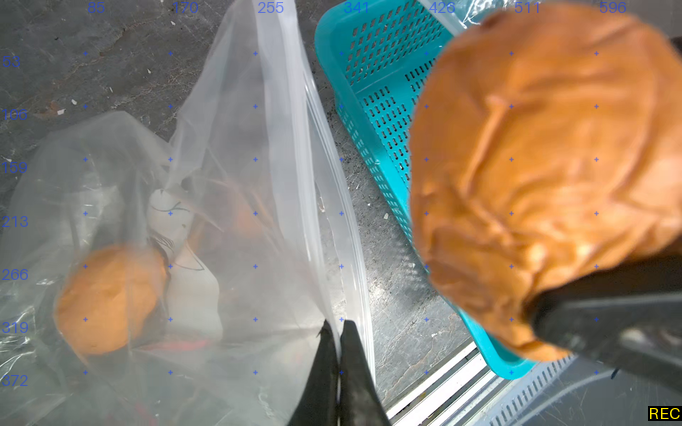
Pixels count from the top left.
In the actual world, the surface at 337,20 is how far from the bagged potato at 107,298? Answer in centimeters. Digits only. 30.7
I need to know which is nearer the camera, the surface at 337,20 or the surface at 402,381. surface at 337,20
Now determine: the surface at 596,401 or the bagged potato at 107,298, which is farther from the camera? surface at 596,401
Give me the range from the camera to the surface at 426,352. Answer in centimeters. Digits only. 31.4
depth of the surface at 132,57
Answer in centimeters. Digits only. 25.1
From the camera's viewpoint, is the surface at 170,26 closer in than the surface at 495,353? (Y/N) N
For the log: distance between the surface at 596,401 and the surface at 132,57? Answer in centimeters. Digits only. 77.8
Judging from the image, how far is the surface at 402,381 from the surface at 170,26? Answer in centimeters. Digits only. 47.8
